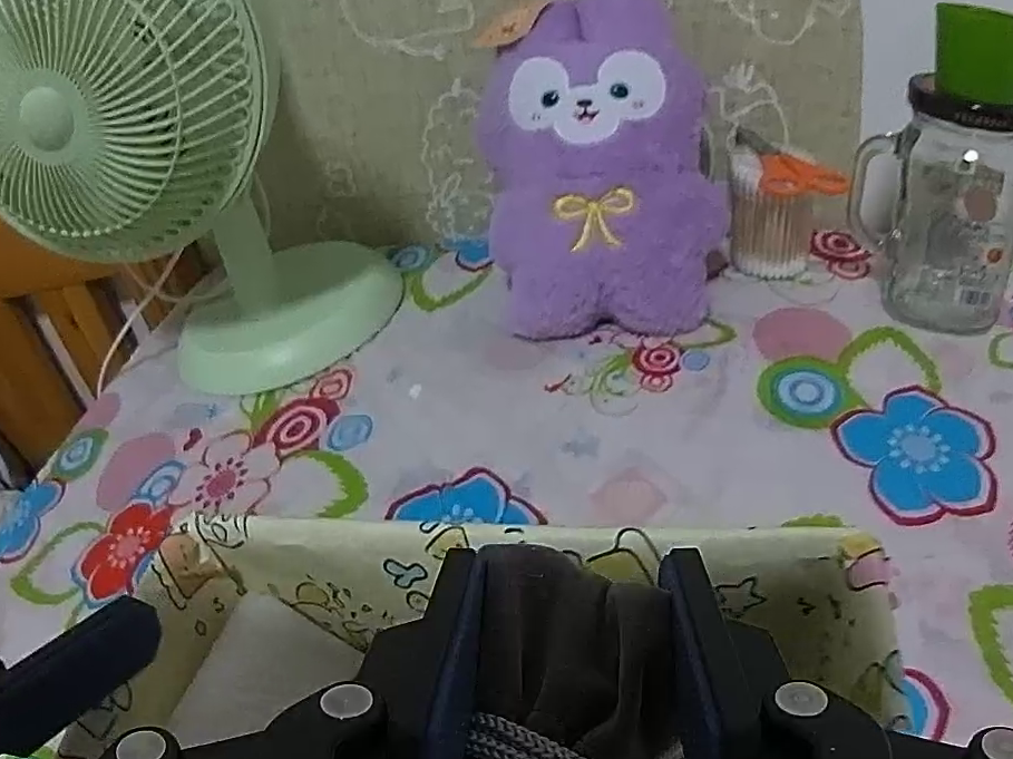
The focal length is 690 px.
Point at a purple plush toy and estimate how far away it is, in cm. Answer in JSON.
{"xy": [610, 219], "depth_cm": 35.9}
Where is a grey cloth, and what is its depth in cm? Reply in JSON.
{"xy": [578, 662], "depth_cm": 11.0}
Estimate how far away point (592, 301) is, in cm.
38.1
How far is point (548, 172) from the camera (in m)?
0.36
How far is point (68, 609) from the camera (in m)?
0.27
